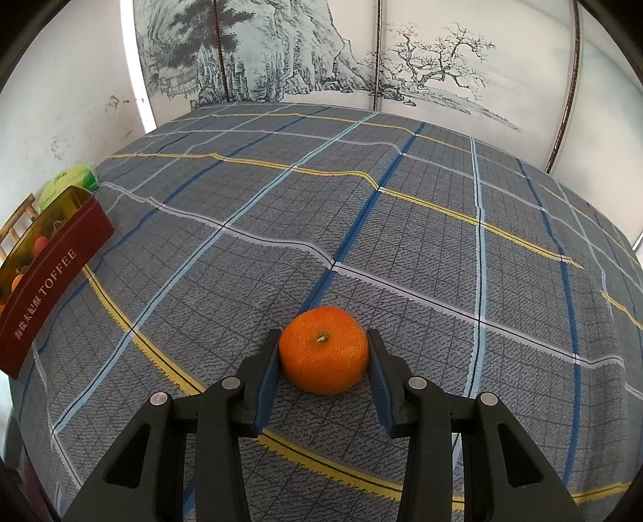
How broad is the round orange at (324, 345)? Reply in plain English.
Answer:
Close to 3.8 cm.
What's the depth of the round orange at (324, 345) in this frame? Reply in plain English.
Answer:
Its depth is about 9.6 cm.
